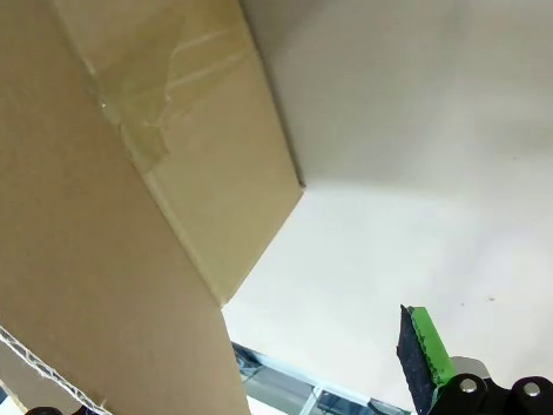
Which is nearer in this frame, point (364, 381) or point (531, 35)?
point (531, 35)

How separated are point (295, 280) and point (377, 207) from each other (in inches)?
5.97

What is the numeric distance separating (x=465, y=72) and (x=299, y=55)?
8.9 centimetres

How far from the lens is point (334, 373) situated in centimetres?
52.8

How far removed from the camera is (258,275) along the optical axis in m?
0.43

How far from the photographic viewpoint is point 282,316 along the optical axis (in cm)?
47.7

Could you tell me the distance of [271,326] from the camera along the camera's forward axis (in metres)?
0.52

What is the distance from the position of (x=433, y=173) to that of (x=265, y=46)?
0.12 meters

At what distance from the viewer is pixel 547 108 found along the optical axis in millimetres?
167

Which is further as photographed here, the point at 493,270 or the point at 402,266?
the point at 402,266

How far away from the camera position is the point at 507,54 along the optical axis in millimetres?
163

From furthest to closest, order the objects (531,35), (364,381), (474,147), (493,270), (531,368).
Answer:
(364,381) → (531,368) → (493,270) → (474,147) → (531,35)

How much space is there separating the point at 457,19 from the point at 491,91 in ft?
0.12

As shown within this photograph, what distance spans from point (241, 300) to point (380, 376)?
0.19 meters

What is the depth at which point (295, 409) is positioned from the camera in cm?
108.9

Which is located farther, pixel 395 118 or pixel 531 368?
pixel 531 368

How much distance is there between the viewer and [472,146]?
0.21m

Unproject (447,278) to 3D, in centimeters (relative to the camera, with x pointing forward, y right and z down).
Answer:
(28.6, 12.3, 4.9)

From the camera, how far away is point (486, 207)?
0.747 feet

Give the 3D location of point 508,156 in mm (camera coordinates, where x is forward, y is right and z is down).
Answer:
(198, 120, -27)

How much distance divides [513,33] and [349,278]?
0.24 meters

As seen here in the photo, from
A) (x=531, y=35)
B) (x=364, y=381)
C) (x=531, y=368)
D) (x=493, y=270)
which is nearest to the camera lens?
(x=531, y=35)

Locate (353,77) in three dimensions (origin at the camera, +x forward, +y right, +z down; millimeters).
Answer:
(216, 41, -69)
